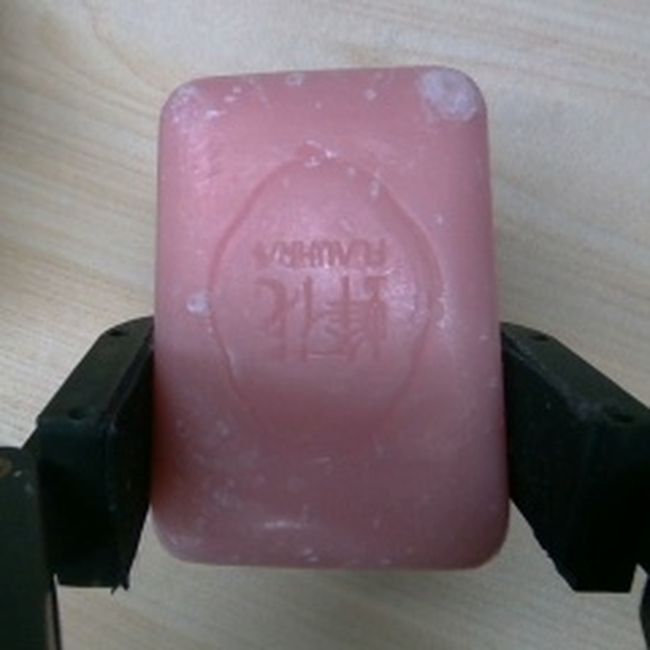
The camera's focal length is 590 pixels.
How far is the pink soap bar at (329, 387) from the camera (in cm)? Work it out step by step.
True span ≈ 6.6 cm
Edge pixels: (329, 71), (329, 564)
Span in pixels = 564 - 71 = 493 px
Depth = focal length × true span / span in pixels = 590 × 6.6 / 493 = 7.9 cm
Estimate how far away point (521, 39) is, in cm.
13.3
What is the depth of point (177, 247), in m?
0.08
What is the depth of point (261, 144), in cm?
7.8
